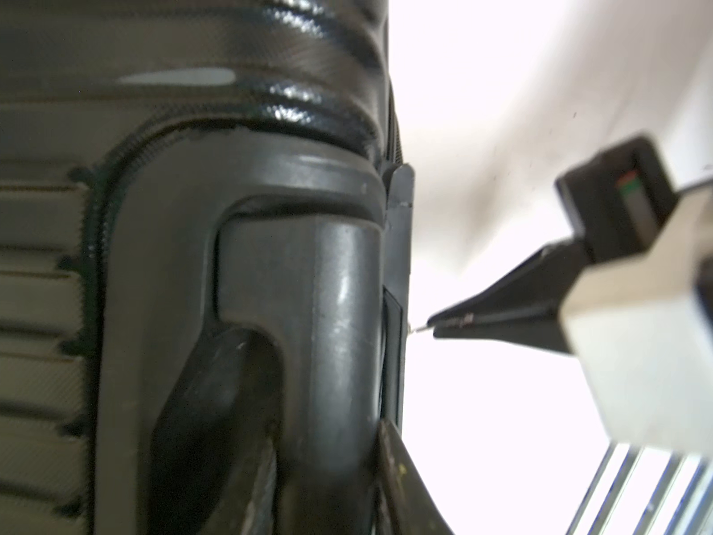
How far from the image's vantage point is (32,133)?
61 mm

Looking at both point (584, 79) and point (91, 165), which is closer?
point (91, 165)

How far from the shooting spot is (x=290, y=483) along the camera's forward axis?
0.211ft

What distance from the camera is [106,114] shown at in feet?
0.200

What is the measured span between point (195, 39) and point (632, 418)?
116 millimetres

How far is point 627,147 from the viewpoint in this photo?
0.126 m

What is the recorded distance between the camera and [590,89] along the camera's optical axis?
0.278 metres

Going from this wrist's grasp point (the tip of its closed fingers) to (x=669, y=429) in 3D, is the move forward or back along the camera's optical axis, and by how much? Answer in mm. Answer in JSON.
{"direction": "back", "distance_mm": 31}

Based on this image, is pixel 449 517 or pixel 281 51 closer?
pixel 281 51

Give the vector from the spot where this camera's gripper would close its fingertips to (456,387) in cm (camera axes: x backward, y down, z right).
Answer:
(-18.6, 5.2, 9.8)

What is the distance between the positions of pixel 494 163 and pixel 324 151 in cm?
26.0

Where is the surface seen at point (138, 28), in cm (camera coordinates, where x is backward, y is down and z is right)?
(-6.1, -4.9, -4.8)

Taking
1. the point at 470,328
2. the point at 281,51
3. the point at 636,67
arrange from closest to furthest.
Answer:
the point at 281,51 → the point at 470,328 → the point at 636,67

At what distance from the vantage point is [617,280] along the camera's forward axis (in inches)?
2.81

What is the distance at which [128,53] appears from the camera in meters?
0.061

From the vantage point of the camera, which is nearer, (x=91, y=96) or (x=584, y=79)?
(x=91, y=96)

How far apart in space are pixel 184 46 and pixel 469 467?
0.337 m

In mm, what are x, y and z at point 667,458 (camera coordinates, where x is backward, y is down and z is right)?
(-281, 151, 260)

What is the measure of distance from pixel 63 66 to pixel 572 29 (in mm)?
364

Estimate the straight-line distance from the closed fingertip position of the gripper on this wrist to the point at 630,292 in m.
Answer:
0.083

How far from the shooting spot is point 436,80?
280 millimetres

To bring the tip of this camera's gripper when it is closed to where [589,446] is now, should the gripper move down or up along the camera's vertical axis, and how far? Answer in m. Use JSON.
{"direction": "down", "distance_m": 0.096}

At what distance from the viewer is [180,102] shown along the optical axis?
0.060 meters

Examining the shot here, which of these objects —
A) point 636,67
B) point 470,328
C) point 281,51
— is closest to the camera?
point 281,51

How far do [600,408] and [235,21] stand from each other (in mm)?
108

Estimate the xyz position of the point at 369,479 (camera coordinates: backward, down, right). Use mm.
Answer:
(-72, 47, 3)

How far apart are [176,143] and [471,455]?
0.320 m
